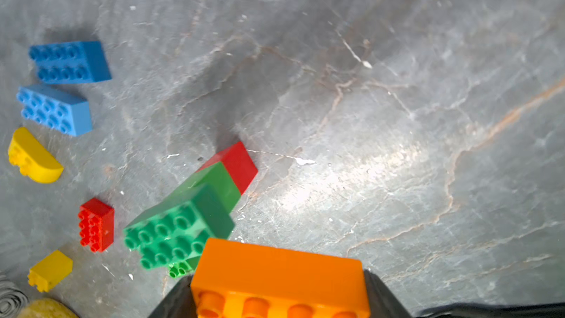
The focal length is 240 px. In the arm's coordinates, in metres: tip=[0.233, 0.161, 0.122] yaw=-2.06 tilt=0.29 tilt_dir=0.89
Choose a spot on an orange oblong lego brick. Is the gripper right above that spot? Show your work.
Orange oblong lego brick: at (279, 290)
Going straight down, the gripper lands at: (281, 288)
Gap right in the picture ≈ 0.002 m
Gap up in the picture ≈ 0.009 m
Picture right, in the arm's axes = (cos(yaw), sin(yaw)) = (cos(-2.06), sin(-2.06)) = (-0.470, -0.883)
Picture up, in the arm's axes = (-sin(yaw), cos(yaw)) = (0.883, -0.470)
Move = gap right * picture right + gap up * picture up = 0.002 * (-0.470, -0.883) + 0.009 * (0.883, -0.470) = (0.007, -0.006) m
Goal = tip + move = (0.233, 0.161) + (0.007, -0.006) = (0.240, 0.155) m
Distance to move = sqrt(0.007^2 + (-0.006)^2) = 0.009 m
Lined up (within 0.02 m)? 0.009 < 0.02, so yes
